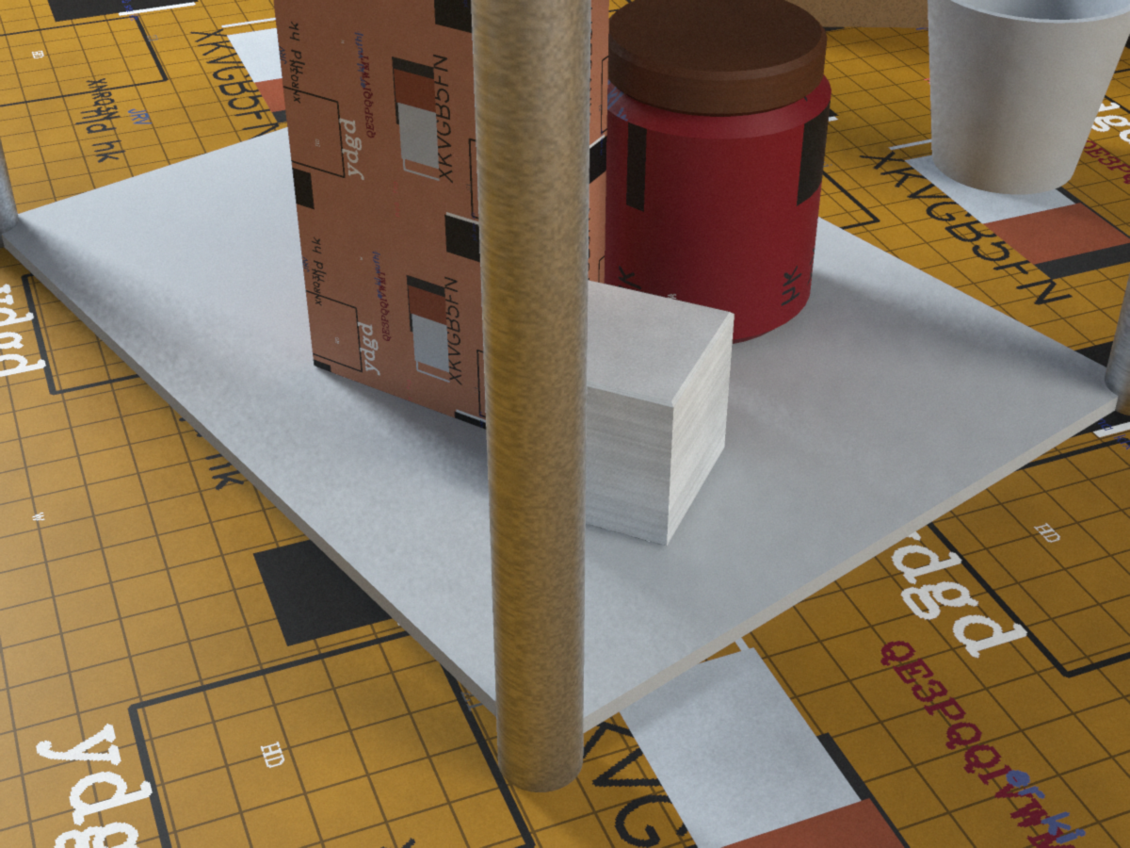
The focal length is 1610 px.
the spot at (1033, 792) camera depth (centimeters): 40.0
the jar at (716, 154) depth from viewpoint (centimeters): 50.2
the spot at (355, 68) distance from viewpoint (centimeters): 46.1
